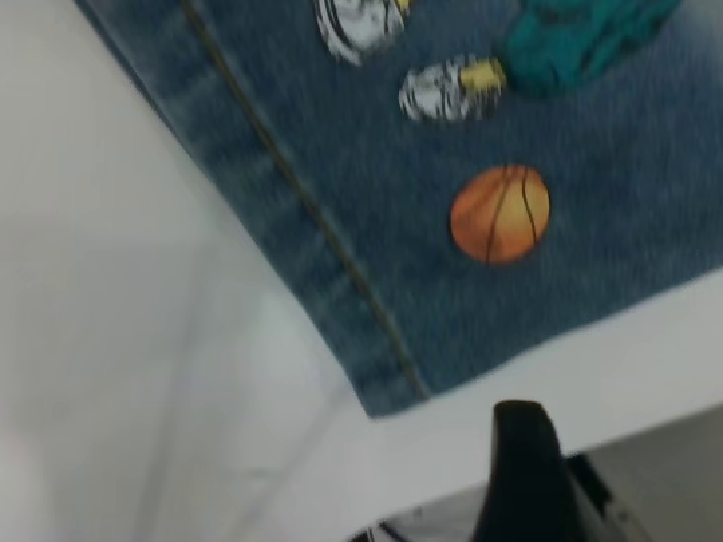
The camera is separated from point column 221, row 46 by 17.5cm.
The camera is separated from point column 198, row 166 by 19.0cm.
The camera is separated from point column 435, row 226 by 20.4cm.
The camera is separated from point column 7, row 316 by 20.7cm.
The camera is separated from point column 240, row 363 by 22.0cm.
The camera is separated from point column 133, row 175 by 19.6cm.
